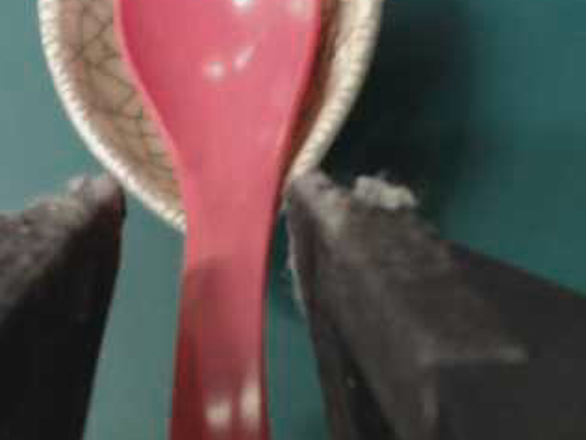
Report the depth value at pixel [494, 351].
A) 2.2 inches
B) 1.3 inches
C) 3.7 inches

C

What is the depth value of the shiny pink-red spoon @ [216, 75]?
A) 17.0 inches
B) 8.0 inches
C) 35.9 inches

B

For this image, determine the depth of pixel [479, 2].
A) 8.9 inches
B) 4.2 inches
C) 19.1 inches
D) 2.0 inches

A

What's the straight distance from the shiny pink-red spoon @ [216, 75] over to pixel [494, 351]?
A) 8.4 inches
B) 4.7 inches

B

